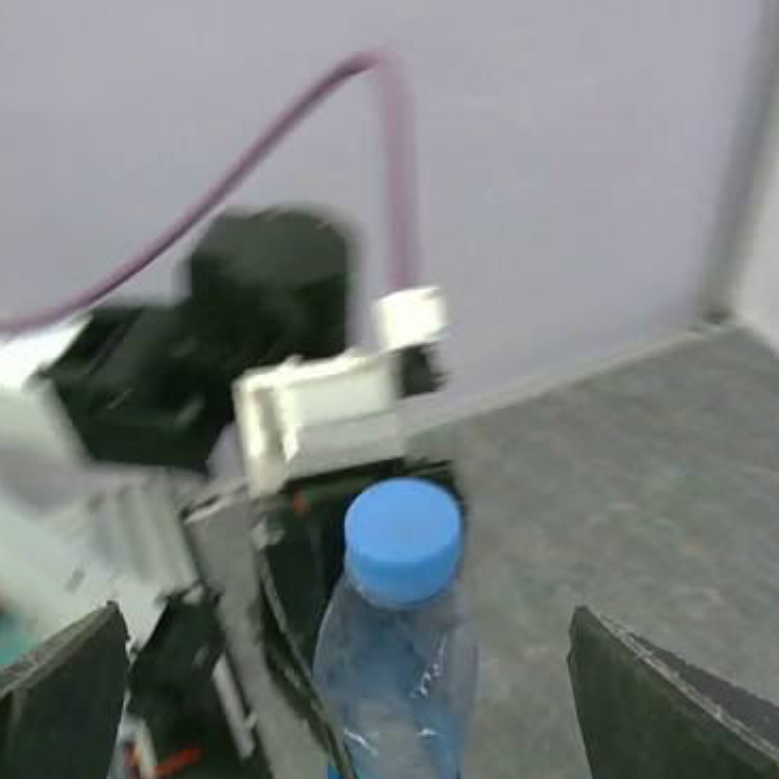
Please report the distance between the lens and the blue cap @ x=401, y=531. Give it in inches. Estimated at 9.0 inches.
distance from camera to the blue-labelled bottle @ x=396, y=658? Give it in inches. The depth is 10.0 inches.
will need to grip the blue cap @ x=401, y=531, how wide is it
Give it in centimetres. Close to 3.1 centimetres.
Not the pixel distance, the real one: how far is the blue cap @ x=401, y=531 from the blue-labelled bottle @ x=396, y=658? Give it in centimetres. Roughly 4.7 centimetres in a straight line.
